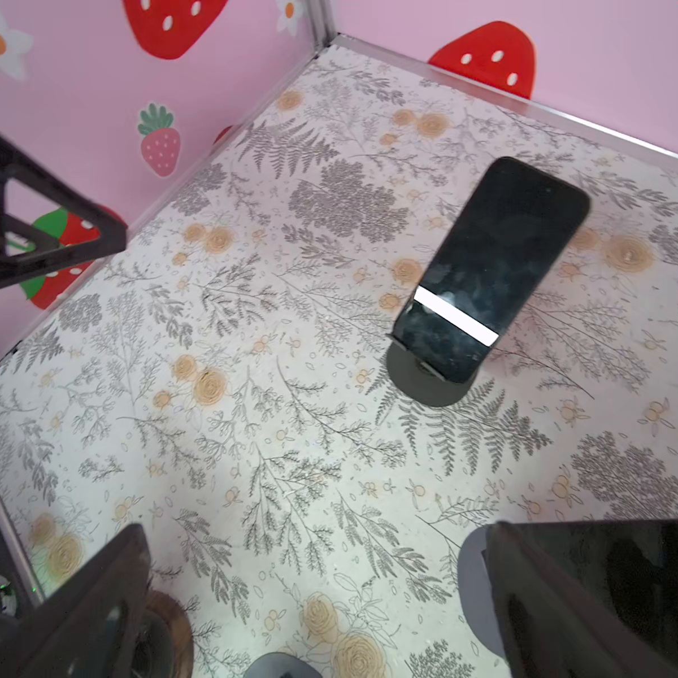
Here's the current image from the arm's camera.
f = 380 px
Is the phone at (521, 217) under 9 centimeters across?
yep
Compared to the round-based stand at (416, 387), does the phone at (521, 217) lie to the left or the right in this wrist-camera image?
right
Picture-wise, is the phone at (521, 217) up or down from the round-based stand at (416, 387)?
up
